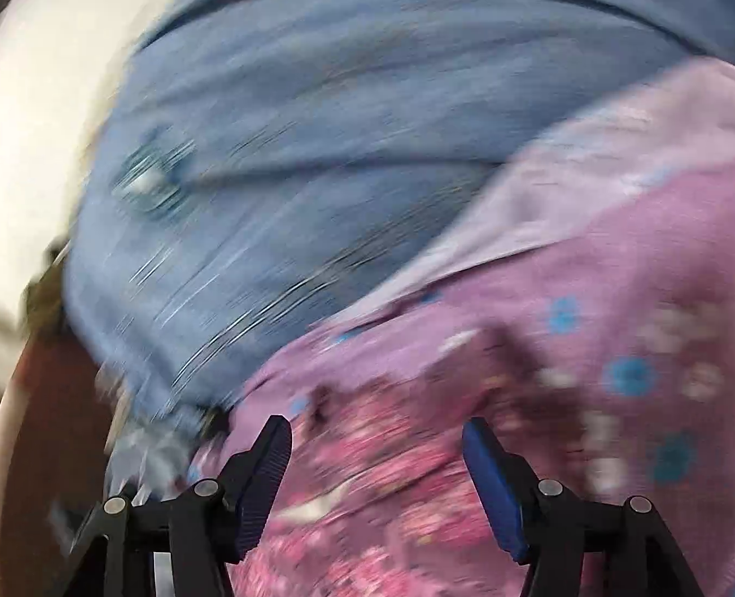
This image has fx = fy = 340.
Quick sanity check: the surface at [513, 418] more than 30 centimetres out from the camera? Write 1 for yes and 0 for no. 0
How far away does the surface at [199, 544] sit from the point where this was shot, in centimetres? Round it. 5
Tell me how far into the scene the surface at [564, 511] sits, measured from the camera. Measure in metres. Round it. 0.06
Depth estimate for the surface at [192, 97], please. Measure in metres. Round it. 0.27
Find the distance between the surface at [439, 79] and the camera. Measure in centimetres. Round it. 22
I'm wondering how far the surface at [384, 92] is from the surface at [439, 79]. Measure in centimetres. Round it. 5
